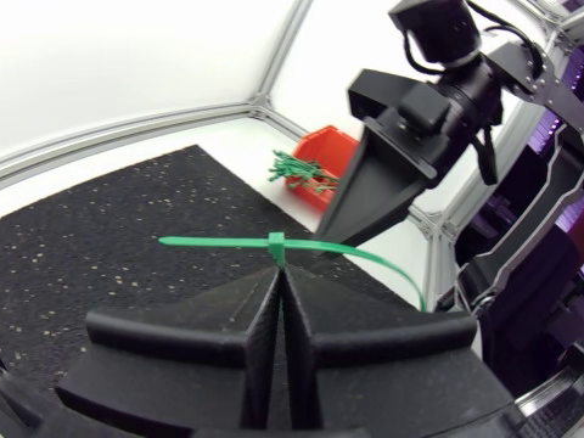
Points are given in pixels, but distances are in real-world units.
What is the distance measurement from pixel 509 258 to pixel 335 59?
2.266 ft

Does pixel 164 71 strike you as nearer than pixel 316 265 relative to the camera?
No

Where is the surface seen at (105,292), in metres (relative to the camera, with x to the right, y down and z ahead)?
(-0.215, 0.090, 0.260)

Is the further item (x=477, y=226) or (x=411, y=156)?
(x=477, y=226)

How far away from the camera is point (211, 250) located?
384 mm

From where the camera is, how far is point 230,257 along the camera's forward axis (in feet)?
1.284

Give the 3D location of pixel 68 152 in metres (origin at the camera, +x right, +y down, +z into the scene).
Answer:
(-0.405, -0.113, 0.371)

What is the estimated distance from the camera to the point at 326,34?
686mm

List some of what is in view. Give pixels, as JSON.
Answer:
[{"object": "red box", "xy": [320, 151]}, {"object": "tie", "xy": [321, 247]}]

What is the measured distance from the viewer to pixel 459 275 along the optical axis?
0.413 metres

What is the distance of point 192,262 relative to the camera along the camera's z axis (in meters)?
0.355

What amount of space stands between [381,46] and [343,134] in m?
0.288

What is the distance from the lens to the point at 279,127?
0.854 meters

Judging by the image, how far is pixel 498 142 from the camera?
1.893ft

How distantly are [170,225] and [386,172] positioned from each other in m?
0.321

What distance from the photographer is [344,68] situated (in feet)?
2.341

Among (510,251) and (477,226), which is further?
(477,226)

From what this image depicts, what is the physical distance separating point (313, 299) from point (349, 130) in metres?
0.798
